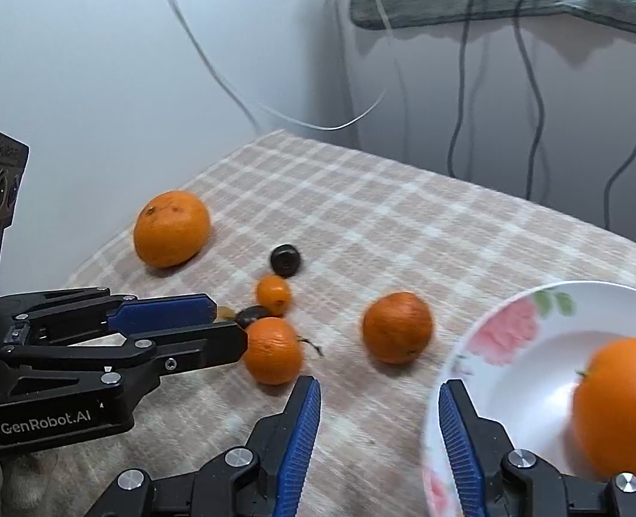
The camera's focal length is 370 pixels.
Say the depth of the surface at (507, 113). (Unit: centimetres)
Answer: 40.4 cm
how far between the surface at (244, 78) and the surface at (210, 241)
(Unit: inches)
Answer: 10.0 in
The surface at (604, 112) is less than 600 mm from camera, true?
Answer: yep
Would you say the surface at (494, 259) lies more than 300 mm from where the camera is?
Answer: nope
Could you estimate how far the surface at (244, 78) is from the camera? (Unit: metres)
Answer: 0.449 m
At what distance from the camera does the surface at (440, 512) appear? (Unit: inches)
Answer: 4.2 in
